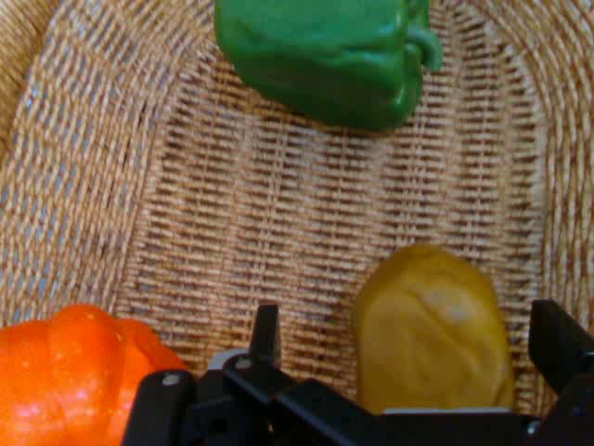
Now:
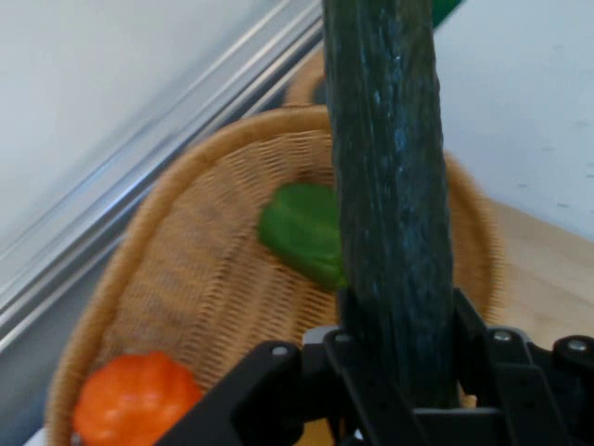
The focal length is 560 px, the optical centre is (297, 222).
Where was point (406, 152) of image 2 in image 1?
out of view
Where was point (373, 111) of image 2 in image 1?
out of view
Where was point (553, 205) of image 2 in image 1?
out of view
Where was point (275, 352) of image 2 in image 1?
on the gripper
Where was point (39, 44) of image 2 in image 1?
out of view
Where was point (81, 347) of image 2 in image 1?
out of view
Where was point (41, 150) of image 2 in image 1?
out of view
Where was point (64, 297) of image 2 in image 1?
out of view
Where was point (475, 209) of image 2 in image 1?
out of view
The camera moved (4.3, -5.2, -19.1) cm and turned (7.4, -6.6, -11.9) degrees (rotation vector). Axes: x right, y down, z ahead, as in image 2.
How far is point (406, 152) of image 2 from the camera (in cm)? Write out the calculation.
In image 1: out of view, so can't triangulate
Estimated depth ≈ 14.9 cm
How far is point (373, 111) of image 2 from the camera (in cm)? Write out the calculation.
In image 1: out of view, so can't triangulate
Estimated depth ≈ 14.9 cm
